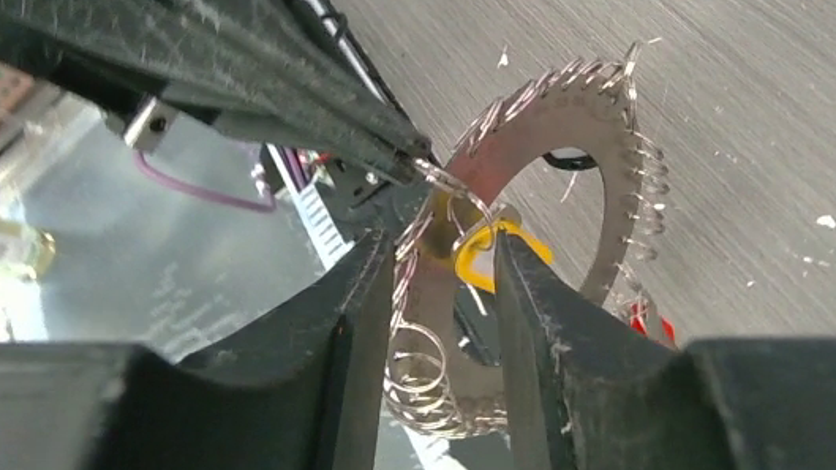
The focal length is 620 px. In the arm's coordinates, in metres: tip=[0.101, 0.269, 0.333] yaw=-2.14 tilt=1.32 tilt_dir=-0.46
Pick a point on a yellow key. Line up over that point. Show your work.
Yellow key: at (471, 258)
Spot straight below the gripper: (638, 377)
Gap right in the picture ~ -0.007 m
Gap up in the picture ~ 0.007 m
Picture right, in the arm's axes = (cos(yaw), sin(yaw)) = (cos(-2.14), sin(-2.14)) = (-0.539, -0.842)
Picture up, in the arm's axes = (-sin(yaw), cos(yaw)) = (0.842, -0.539)
Move = gap right * picture right + gap up * picture up = -0.007 * (-0.539, -0.842) + 0.007 * (0.842, -0.539) = (0.010, 0.002) m
New position = tip + move = (0.101, 0.269) + (0.010, 0.002) = (0.111, 0.271) m
Length of the move = sqrt(0.010**2 + 0.002**2) = 0.010 m
Lined up before moving (within 0.02 m)? 0.010 < 0.02, so yes
